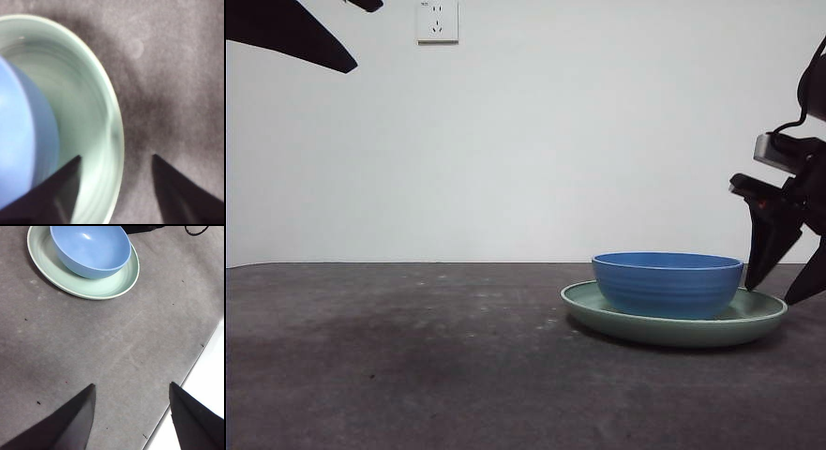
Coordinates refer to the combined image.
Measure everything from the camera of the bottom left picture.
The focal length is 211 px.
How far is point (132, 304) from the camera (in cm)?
41.0
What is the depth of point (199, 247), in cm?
58.4
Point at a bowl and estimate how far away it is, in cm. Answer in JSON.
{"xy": [91, 249], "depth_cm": 41.6}
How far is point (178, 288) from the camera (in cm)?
48.4
